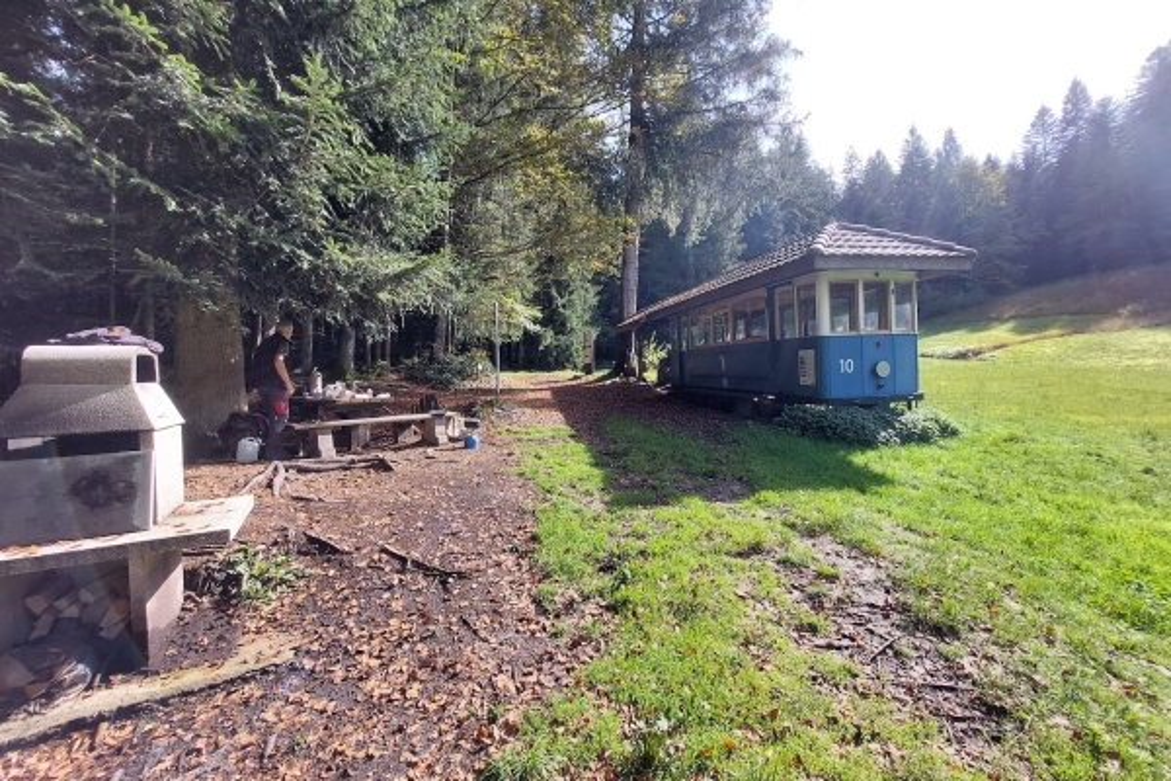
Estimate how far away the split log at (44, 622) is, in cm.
274.6
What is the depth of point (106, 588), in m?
2.949
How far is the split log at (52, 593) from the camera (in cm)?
281.6
